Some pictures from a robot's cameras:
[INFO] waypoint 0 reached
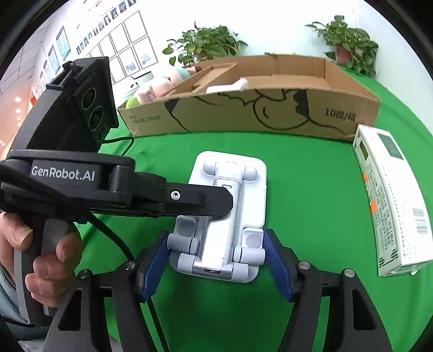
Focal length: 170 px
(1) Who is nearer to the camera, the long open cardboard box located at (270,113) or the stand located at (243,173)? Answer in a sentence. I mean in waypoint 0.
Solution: That would be the stand.
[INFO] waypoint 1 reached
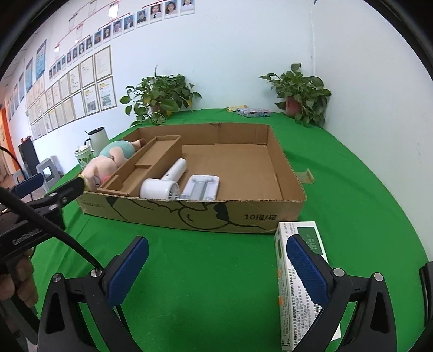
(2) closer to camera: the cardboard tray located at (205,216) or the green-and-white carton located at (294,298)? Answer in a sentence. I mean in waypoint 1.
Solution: It's the green-and-white carton.
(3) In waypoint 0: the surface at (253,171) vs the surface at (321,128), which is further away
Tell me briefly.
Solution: Looks like the surface at (321,128).
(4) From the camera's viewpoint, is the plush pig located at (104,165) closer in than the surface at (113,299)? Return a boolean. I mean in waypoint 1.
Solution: False
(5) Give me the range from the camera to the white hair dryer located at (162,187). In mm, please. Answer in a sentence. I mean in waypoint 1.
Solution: The white hair dryer located at (162,187) sits about 302 mm away.
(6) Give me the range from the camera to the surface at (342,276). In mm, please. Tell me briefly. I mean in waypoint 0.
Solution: Estimated at 61 mm.
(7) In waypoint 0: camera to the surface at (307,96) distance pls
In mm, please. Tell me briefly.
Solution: 158 mm or so.
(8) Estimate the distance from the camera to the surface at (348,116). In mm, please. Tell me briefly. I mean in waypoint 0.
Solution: Depth: 152 mm.
